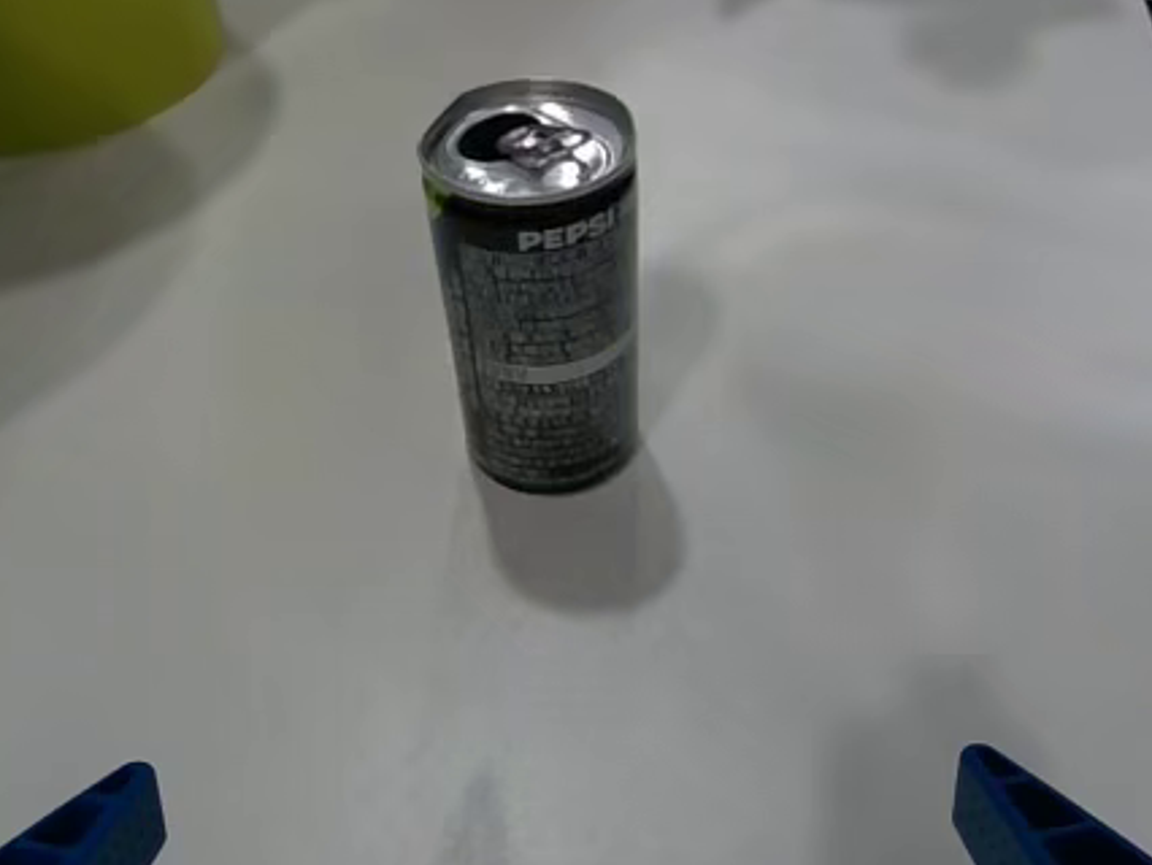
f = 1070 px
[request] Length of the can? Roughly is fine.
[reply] 4 in
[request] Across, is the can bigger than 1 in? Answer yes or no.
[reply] Yes
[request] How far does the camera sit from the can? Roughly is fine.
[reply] 9 in
